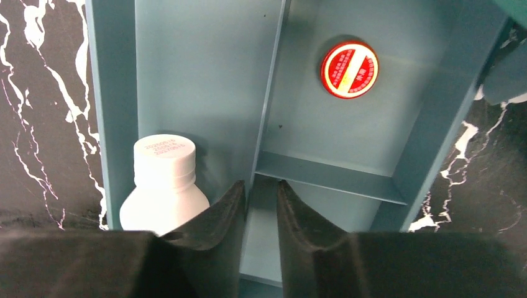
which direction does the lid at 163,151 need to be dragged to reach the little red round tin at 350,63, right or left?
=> right
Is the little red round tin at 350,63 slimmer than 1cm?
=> Nope.
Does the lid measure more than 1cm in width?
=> Yep.
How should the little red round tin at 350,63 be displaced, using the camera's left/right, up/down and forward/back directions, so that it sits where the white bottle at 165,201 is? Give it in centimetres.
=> left by 8.6 / down by 6.3 / forward by 1.2
